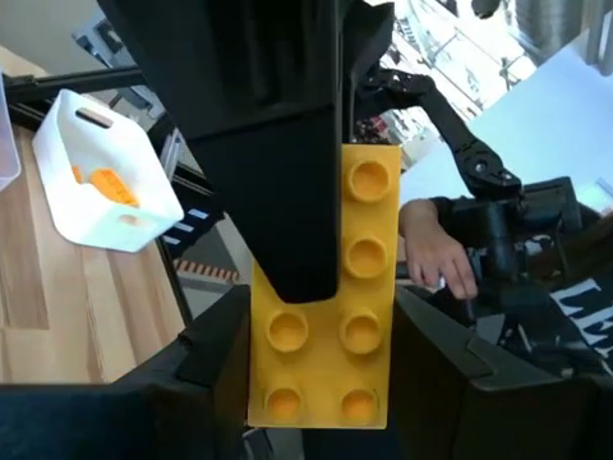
Question: delta depth the yellow block at (323, 364) vs the spot at pixel (207, 128), in centimeters? Tell me briefly.
Answer: The yellow block at (323, 364) sits 3.0 centimetres further back.

Question: delta depth the spot at pixel (584, 141) vs the spot at pixel (373, 53), in centimeters? Tell me briefly.
Answer: The spot at pixel (584, 141) sits 289.9 centimetres further back.

Question: delta depth the spot at pixel (531, 137) vs the spot at pixel (459, 260), in centimeters? Tell me briefly.
Answer: The spot at pixel (531, 137) sits 273.3 centimetres further back.

